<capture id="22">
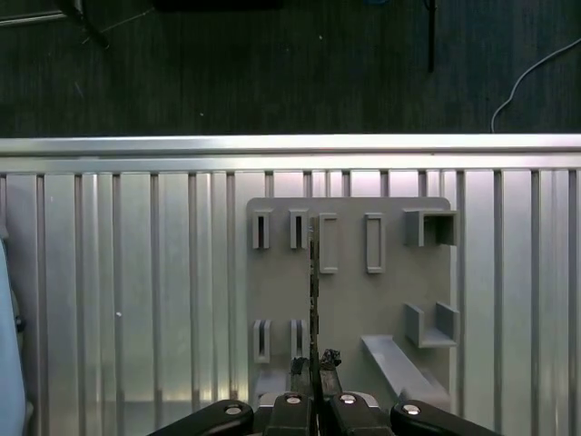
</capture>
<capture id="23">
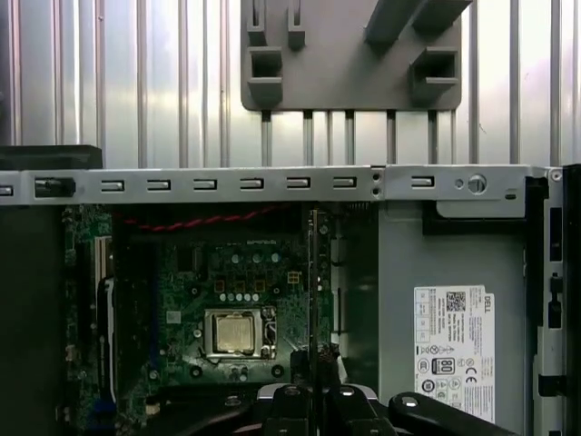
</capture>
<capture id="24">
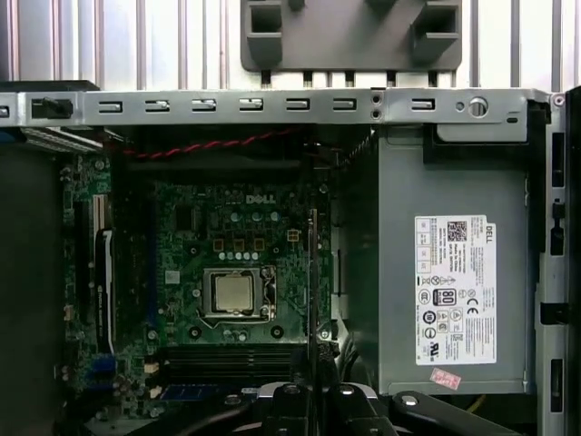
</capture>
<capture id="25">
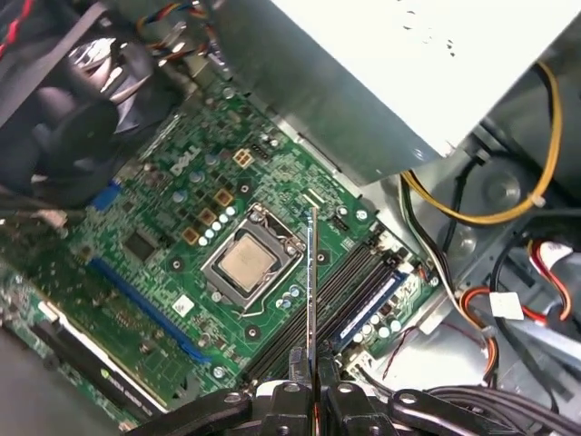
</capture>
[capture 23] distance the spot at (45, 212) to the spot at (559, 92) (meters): 0.486
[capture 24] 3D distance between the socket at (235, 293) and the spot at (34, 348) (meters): 0.170
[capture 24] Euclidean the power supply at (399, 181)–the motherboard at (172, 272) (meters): 0.227
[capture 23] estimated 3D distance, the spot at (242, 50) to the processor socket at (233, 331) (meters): 0.260
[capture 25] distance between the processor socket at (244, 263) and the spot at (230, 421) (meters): 0.163
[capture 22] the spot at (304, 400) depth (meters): 0.111
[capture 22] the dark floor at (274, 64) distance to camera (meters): 1.190
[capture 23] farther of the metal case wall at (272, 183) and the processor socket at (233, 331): processor socket
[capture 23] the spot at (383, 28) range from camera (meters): 0.311
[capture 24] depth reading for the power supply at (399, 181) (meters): 0.185
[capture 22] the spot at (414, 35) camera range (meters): 1.201
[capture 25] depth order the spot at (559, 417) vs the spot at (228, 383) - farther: spot at (228, 383)
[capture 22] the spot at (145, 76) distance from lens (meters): 1.189
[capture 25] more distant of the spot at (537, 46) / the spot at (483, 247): spot at (483, 247)
